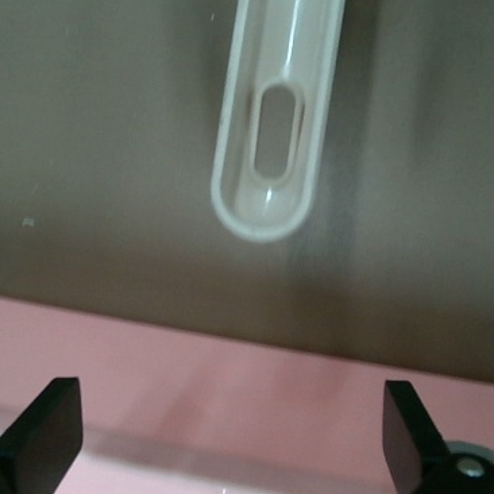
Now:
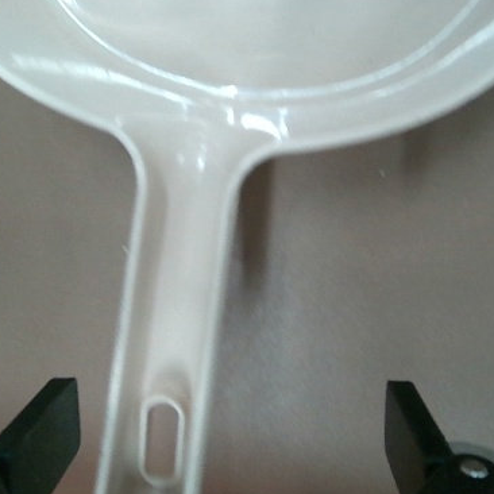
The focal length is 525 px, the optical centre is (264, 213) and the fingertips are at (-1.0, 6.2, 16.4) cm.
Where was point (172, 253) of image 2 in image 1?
out of view
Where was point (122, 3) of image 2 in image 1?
out of view
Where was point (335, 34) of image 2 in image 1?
out of view
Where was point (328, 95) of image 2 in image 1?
out of view
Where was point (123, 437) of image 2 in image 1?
[238, 126]
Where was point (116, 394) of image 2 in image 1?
[233, 79]
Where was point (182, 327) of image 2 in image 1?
[304, 9]
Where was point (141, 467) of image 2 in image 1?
[251, 164]
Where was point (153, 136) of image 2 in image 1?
out of view
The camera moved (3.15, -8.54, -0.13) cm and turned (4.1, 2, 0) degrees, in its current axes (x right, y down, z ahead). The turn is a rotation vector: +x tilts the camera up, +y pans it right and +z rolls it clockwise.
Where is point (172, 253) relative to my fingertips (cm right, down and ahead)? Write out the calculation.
Same point in image 1: out of view, so can't triangulate
Depth by eye ≈ 16.3 cm
Right of the camera = (x − centre x) × depth / focal length = (172 − 264) × 16.3 / 525 = -2.9 cm
Down from the camera = (y − centre y) × depth / focal length = (253 − 213) × 16.3 / 525 = 1.2 cm
Offset = (right, down, depth) − fingertips = (-2.9, 1.2, 16.3) − (-1.0, 6.2, 16.4) = (-1.9, -5.0, -0.1) cm
If I closed now, would that point be between the fingertips? no
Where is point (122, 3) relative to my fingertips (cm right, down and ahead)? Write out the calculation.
Same point in image 1: out of view, so can't triangulate
Depth by eye ≈ 19.8 cm
Right of the camera = (x − centre x) × depth / focal length = (122 − 264) × 19.8 / 525 = -5.4 cm
Down from the camera = (y − centre y) × depth / focal length = (3 − 213) × 19.8 / 525 = -7.9 cm
Offset = (right, down, depth) − fingertips = (-5.4, -7.9, 19.8) − (-1.0, 6.2, 16.4) = (-4.4, -14.1, 3.4) cm
If I closed now, would that point be between the fingertips? no
